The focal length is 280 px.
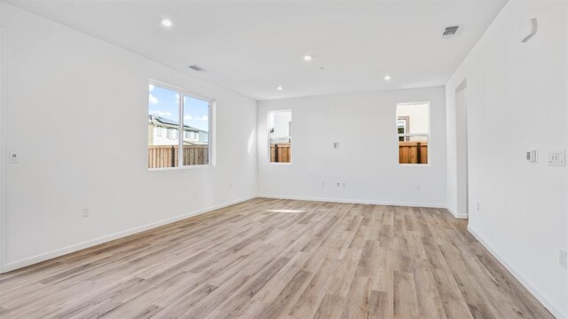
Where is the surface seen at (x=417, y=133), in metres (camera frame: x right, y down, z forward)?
(2.99, -0.58, 6.19)

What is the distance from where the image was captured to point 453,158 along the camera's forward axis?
5.19 m

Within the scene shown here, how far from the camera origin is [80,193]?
3322 mm

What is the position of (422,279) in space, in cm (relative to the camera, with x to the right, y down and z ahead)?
(125, 109, 251)

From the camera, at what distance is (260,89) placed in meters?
6.21

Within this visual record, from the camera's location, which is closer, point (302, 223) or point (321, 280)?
point (321, 280)

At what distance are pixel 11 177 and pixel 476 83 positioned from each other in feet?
17.6

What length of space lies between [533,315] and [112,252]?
13.0 ft

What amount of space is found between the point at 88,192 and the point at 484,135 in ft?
15.9

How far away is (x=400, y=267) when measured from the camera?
278 centimetres

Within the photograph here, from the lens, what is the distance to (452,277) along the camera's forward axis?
8.32ft

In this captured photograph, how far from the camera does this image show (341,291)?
228 centimetres

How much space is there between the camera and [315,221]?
4.77m

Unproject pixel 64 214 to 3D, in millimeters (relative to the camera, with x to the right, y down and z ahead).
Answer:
(-2513, 629, 3166)

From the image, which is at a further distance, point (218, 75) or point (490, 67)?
point (218, 75)

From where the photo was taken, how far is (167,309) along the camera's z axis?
2.02 m

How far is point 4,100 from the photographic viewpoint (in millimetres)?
2674

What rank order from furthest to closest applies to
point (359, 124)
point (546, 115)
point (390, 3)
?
point (359, 124)
point (390, 3)
point (546, 115)

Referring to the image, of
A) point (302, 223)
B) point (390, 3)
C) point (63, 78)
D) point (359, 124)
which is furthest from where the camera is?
point (359, 124)

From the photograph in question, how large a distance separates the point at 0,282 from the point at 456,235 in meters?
5.11

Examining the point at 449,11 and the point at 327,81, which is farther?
the point at 327,81

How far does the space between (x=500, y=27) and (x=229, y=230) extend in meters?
4.09

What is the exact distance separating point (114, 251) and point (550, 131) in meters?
4.30
